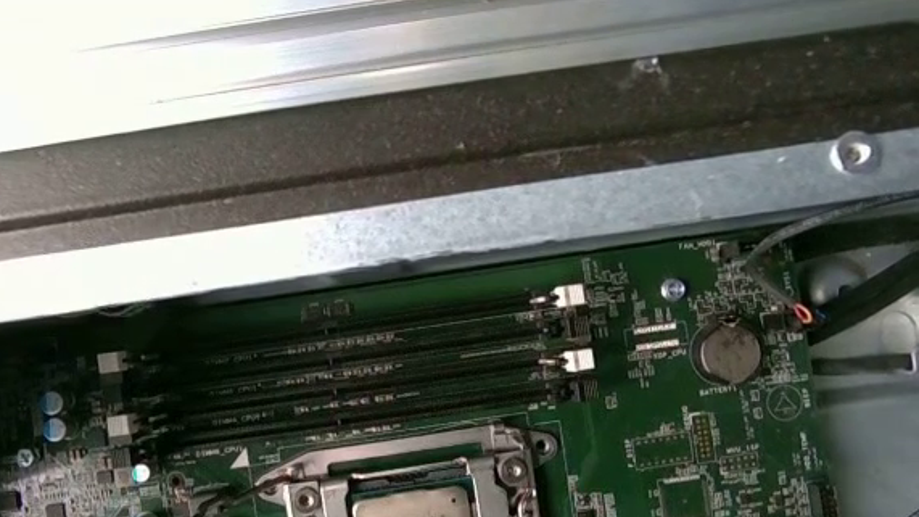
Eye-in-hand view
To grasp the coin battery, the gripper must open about 0.9 inches.
